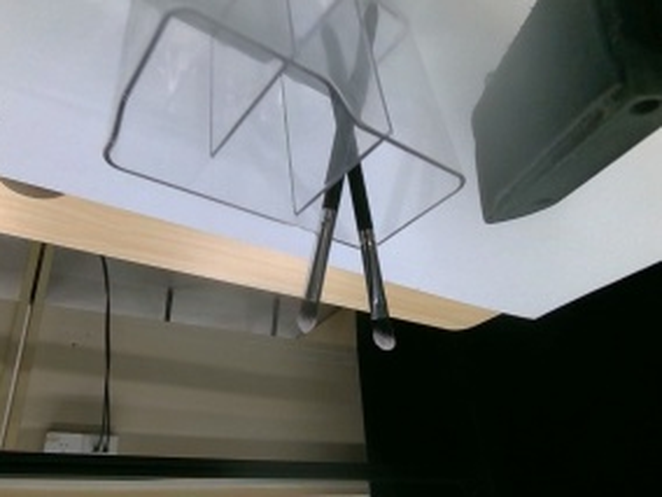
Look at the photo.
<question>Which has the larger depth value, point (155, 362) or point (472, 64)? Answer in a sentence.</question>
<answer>Measured from the camera, the farther of point (155, 362) and point (472, 64) is point (155, 362).</answer>
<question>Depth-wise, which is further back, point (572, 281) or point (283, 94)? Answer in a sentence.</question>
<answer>In this photo, of point (572, 281) and point (283, 94), the more distant one is point (572, 281).</answer>
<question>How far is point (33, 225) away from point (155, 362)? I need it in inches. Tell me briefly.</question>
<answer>Between point (33, 225) and point (155, 362), the distance is 43.1 in.</answer>
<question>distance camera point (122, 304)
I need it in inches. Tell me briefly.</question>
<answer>By my estimate, point (122, 304) is 73.1 in from the camera.</answer>
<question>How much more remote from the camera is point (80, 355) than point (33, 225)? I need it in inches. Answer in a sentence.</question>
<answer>The additional distance from the camera to point (80, 355), beyond point (33, 225), is 35.6 in.</answer>
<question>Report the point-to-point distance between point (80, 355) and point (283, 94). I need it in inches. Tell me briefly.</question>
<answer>From point (80, 355) to point (283, 94) it is 50.1 in.</answer>
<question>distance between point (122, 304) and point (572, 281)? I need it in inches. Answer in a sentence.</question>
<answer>Measured point to point, point (122, 304) and point (572, 281) are 66.3 in apart.</answer>
